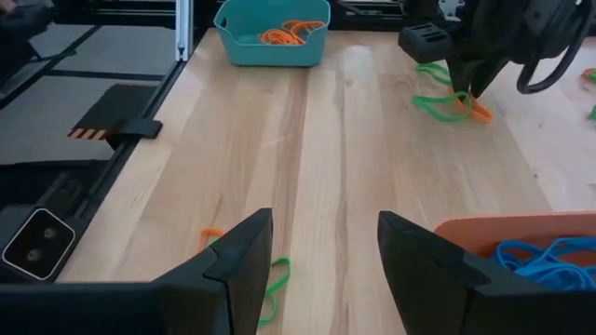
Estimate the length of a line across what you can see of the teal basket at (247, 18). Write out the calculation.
Physical size ≈ 14.1 cm
Edges: (219, 33), (326, 33)
Size in the image = 326 − 219 = 107 px
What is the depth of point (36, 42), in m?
2.199
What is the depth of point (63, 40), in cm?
220.9
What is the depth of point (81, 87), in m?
1.818
